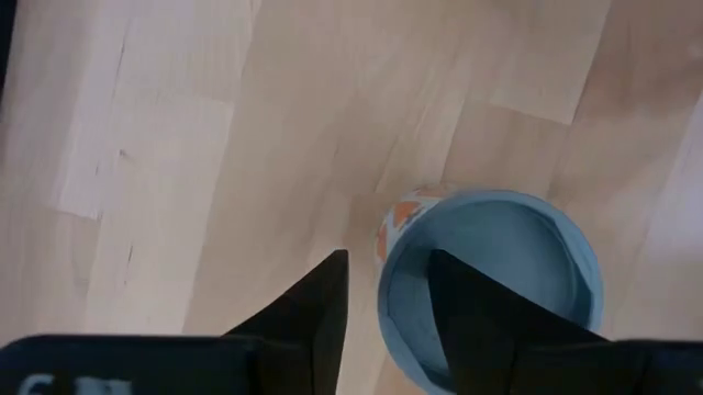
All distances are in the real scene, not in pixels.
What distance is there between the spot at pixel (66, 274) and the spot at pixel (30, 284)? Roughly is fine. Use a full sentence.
From the spot at pixel (66, 274) to the spot at pixel (30, 284) it is 2cm.
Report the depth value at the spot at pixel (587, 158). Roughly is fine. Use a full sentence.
The distance from the camera to the spot at pixel (587, 158) is 15cm.
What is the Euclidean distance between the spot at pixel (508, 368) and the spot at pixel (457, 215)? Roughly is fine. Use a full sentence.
The straight-line distance between the spot at pixel (508, 368) and the spot at pixel (457, 215) is 5cm.
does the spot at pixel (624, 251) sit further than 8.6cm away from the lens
Yes
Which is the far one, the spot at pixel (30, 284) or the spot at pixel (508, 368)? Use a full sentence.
Comparing how far the spot at pixel (30, 284) and the spot at pixel (508, 368) are from the camera, the farther is the spot at pixel (30, 284).
